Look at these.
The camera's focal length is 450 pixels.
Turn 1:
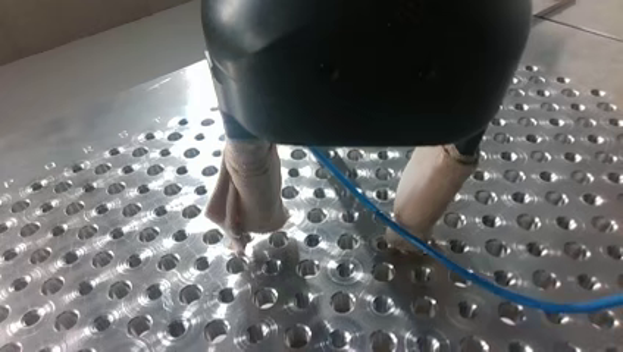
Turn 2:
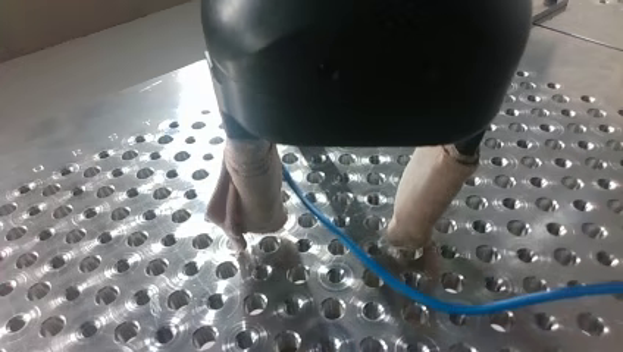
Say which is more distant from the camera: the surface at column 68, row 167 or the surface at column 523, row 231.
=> The surface at column 68, row 167, by depth.
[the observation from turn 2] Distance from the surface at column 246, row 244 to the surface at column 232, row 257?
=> Around 0.3 inches, point to point.
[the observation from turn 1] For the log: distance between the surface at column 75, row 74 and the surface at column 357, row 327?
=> My estimate is 74.1 inches.
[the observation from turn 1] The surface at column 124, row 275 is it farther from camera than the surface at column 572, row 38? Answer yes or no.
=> No.
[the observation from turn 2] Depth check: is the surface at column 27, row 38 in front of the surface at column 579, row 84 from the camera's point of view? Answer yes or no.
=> No.
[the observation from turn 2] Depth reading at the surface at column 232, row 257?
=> About 7.0 inches.
